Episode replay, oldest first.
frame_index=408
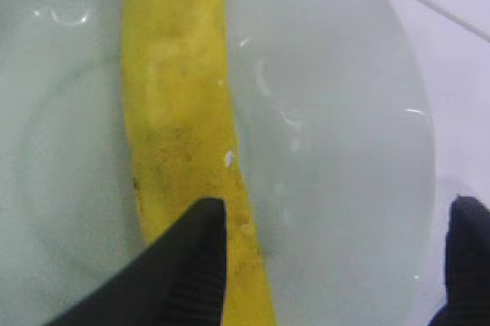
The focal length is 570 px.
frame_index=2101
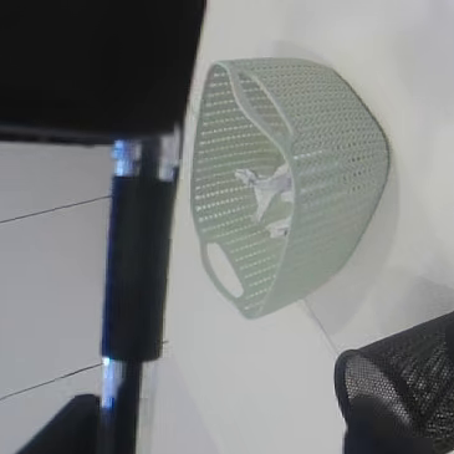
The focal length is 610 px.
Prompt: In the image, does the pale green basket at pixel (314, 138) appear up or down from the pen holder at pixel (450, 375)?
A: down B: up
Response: B

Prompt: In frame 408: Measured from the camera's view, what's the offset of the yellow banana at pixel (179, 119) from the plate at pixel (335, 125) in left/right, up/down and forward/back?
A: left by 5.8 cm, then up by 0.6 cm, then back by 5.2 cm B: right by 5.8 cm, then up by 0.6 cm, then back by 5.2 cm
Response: A

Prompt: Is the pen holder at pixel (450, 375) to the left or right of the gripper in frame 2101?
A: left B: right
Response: B

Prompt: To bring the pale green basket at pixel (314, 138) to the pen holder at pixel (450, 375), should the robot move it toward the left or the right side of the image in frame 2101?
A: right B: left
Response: A

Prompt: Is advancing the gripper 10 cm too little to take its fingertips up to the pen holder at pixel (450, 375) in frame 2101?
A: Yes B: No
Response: A

